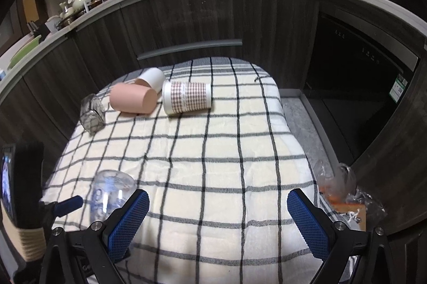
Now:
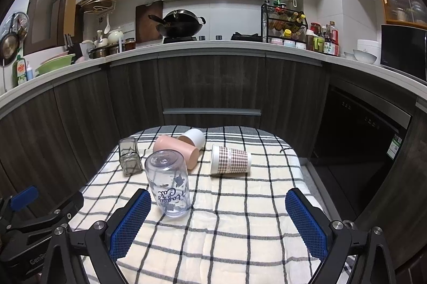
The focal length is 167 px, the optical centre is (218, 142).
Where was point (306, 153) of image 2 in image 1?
[298, 84]
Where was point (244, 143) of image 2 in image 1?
[213, 74]
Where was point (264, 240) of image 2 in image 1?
[221, 193]
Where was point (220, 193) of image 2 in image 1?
[177, 136]
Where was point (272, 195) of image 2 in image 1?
[238, 133]
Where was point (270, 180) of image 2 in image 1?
[238, 115]
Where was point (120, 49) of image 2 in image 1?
[86, 12]
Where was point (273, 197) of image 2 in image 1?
[240, 135]
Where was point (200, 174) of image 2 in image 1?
[158, 116]
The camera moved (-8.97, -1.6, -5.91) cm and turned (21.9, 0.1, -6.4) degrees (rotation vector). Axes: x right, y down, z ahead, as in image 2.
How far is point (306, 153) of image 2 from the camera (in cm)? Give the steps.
In image 1: (298, 84)
Lens distortion: too large to triangulate
Depth: about 108.6 cm
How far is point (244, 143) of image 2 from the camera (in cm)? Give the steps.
In image 1: (213, 74)
Lens distortion: too large to triangulate
Depth: about 53.5 cm
